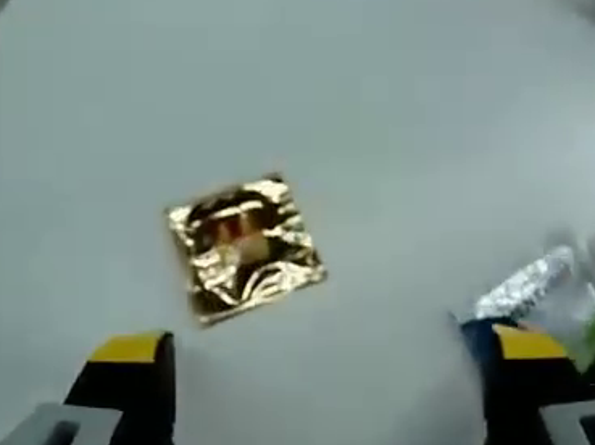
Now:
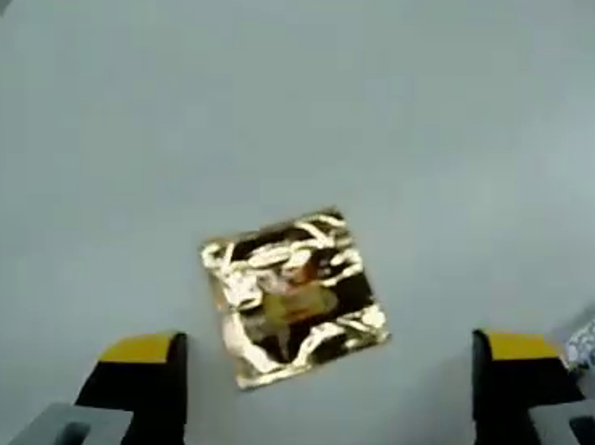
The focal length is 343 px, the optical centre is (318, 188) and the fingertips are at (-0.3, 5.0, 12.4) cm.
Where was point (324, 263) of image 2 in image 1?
[268, 217]
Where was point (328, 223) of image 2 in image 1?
[271, 185]
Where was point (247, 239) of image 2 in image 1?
[203, 201]
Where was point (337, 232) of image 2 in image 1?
[280, 192]
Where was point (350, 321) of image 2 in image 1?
[290, 263]
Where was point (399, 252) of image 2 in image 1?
[335, 215]
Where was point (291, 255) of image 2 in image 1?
[239, 212]
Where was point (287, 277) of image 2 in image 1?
[236, 230]
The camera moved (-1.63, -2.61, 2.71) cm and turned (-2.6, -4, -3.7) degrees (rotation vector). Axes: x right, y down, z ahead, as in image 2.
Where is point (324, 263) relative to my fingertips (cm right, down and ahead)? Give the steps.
Same point in image 1: (268, 217)
Lens distortion: small
Without the rotation = (268, 217) rotated by (2.6, 4, 3.7) degrees = (291, 199)
Disparity in y = 199 - 263 = -64 px
Pixels from centre = 199 - 188 = 11 px
Depth = (focal length · move down - pixels from centre · move ahead) / disparity = (343 · (-2.61) - 11 · 2.71) / (-64) = (-895.23 - 29.81) / (-64) = -925.04 / (-64) = 14.5 cm
Right of the camera = (x - centre x) · depth / focal length = (324 - 318) · 14.5 / 343 = 0.3 cm
Down from the camera = (y - centre y) · depth / focal length = (263 - 188) · 14.5 / 343 = 3.2 cm
Offset = (right, down, depth) - fingertips = (0.3, 3.2, 14.5) - (-0.3, 5.0, 12.4) = (0.6, -1.8, 2.1) cm
Between the fingers? no
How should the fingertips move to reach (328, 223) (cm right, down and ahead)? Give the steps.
Same point in image 1: (271, 185)
Lens distortion: small
Without the rotation = (271, 185) rotated by (2.6, 4, 3.7) degrees = (296, 167)
Disparity in y = 167 - 223 = -56 px
Pixels from centre = 167 - 188 = -21 px
Depth = (focal length · move down - pixels from centre · move ahead) / disparity = (343 · (-2.61) - (-21) · 2.71) / (-56) = (-895.23 - (-56.91)) / (-56) = -838.32 / (-56) = 15.0 cm
Right of the camera = (x - centre x) · depth / focal length = (328 - 318) · 15.0 / 343 = 0.4 cm
Down from the camera = (y - centre y) · depth / focal length = (223 - 188) · 15.0 / 343 = 1.5 cm
Offset = (right, down, depth) - fingertips = (0.4, 1.5, 15.0) - (-0.3, 5.0, 12.4) = (0.7, -3.5, 2.6) cm
Between the fingers? no
